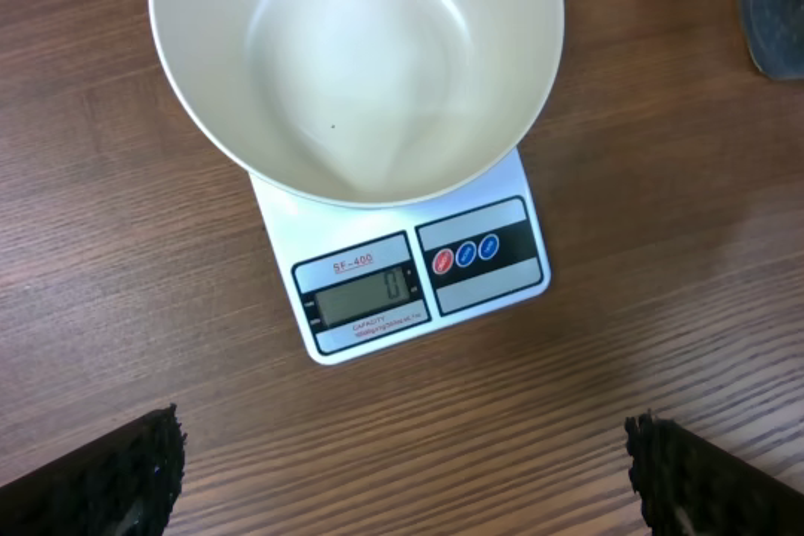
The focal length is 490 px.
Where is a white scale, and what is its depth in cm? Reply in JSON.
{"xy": [395, 273], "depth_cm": 27.7}
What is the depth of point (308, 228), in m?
0.268
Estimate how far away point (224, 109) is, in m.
0.212
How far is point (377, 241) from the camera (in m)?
0.273
